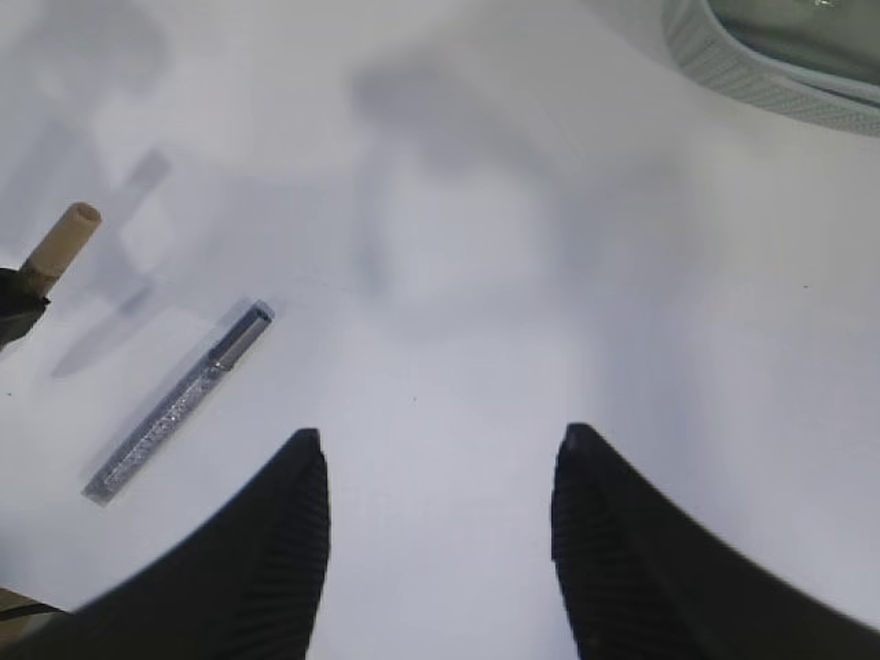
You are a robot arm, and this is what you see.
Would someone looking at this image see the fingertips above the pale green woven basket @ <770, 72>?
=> no
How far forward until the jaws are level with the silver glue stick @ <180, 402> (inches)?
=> 7.4 in
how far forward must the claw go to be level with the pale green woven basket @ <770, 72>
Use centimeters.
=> 14.0 cm
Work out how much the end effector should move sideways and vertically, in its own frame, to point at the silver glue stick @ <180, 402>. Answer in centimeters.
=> left 12.3 cm; down 10.9 cm
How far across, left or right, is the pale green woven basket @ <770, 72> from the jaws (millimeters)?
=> right 116 mm
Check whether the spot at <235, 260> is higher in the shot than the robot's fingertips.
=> yes
